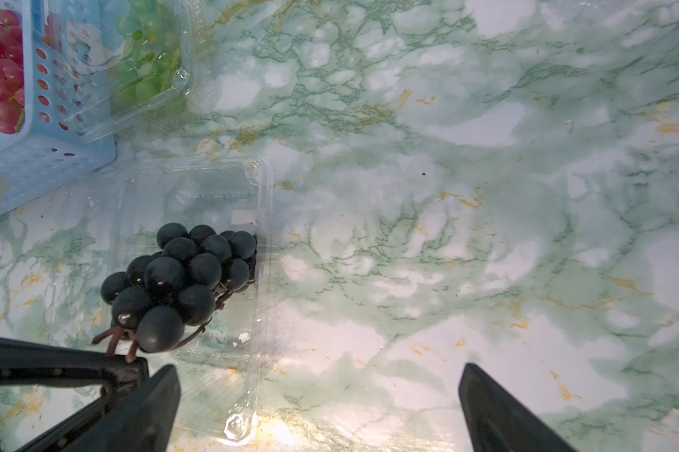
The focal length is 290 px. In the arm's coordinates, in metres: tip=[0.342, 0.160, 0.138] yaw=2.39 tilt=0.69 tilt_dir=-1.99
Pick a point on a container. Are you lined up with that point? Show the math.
Container: at (191, 193)
Going straight down, the gripper lands at: (357, 322)
Offset right in the picture ~ -0.154 m
Offset up in the picture ~ 0.103 m
Picture right, in the arm's axes = (cos(yaw), sin(yaw)) = (cos(2.39), sin(2.39)) = (-0.731, 0.683)
Picture up, in the arm's axes = (-sin(yaw), cos(yaw)) = (-0.683, -0.731)
Move = offset right * picture right + offset up * picture up = -0.154 * (-0.731, 0.683) + 0.103 * (-0.683, -0.731) = (0.042, -0.180) m
New position = tip + move = (0.342, 0.160) + (0.042, -0.180) = (0.384, -0.020) m
Distance to move = sqrt(0.042**2 + (-0.180)**2) = 0.185 m
Lined up (within 0.02 m)? 0.185 >= 0.02, so no
